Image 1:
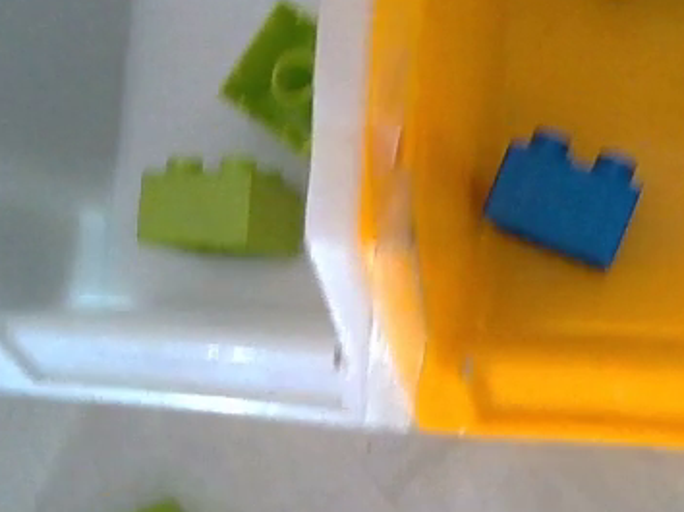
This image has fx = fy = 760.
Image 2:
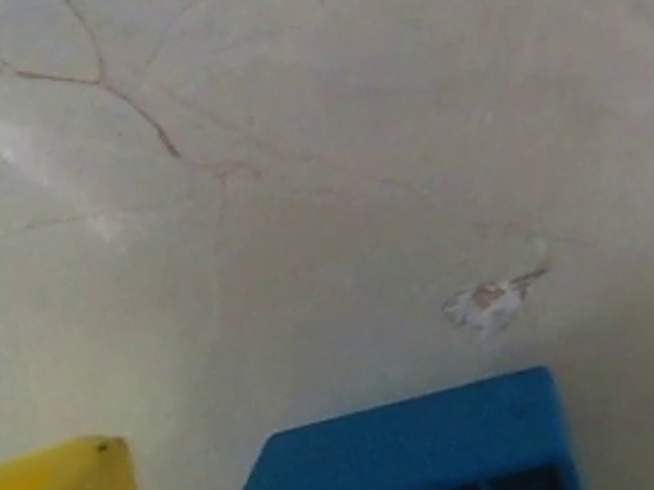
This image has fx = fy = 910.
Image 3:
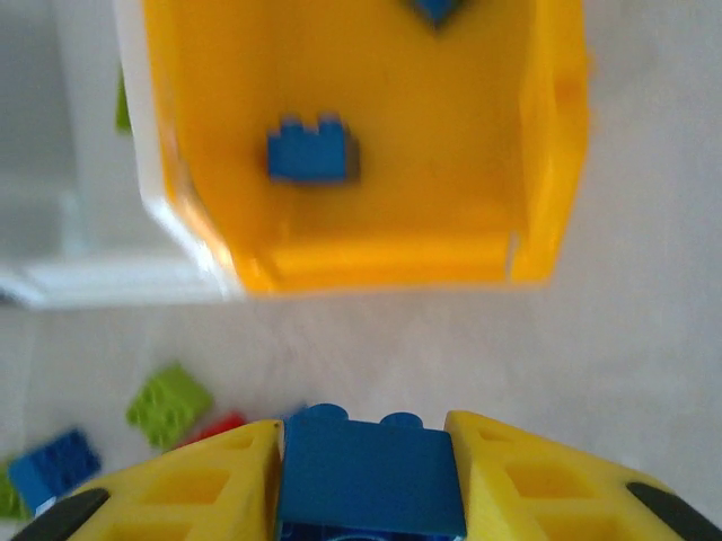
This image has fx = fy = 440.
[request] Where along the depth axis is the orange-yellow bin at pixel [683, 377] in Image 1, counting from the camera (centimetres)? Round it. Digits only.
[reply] 14
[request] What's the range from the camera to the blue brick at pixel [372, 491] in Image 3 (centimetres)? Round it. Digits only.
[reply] 7
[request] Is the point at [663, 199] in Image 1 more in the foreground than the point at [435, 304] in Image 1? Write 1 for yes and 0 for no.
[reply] 0
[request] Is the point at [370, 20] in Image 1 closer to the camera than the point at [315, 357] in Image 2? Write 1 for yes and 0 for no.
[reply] 0
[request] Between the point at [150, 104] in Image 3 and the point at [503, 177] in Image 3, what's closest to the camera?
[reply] point at [150, 104] in Image 3
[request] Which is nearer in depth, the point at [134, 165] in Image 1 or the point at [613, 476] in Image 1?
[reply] point at [613, 476] in Image 1
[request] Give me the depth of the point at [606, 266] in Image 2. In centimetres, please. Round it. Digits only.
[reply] 10
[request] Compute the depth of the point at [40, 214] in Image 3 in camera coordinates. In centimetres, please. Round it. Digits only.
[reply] 21
